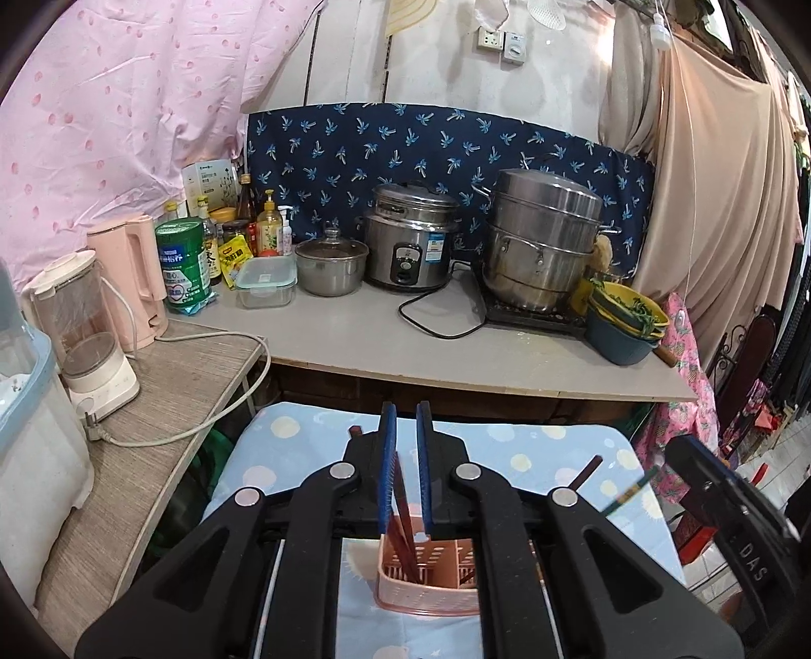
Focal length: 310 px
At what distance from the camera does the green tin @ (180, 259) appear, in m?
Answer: 0.530
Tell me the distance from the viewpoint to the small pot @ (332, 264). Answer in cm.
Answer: 70.9
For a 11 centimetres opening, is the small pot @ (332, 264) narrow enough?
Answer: no
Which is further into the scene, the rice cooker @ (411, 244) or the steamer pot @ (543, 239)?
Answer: rice cooker
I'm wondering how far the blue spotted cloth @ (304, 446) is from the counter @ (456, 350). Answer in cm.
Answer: 34.8
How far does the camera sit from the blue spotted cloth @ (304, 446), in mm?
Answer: 420
